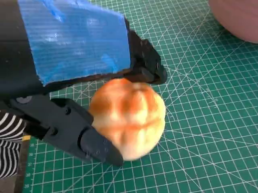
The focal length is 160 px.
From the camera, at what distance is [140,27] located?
0.249 m

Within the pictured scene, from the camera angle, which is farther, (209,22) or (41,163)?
(209,22)

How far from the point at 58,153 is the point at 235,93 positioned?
8.19 inches

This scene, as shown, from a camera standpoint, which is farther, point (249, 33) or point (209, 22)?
point (209, 22)

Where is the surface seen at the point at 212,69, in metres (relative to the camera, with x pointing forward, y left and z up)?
(0.201, -0.107, 0.036)

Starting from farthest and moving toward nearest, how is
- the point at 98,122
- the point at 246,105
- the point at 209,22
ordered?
the point at 209,22, the point at 246,105, the point at 98,122

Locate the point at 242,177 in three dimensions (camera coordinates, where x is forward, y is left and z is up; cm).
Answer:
(14.1, -10.2, -7.2)

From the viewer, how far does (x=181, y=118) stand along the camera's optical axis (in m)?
0.172

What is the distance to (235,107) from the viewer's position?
17.4 centimetres

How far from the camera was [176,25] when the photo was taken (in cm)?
24.7

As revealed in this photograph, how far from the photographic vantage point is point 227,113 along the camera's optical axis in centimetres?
17.1

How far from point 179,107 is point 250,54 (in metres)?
0.131

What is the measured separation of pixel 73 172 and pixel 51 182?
22 millimetres

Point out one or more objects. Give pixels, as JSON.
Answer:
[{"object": "round bun", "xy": [128, 117]}]

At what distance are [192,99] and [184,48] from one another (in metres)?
0.083

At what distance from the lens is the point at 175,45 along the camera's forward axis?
22.6cm

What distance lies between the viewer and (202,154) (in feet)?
0.500

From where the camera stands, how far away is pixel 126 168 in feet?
0.494
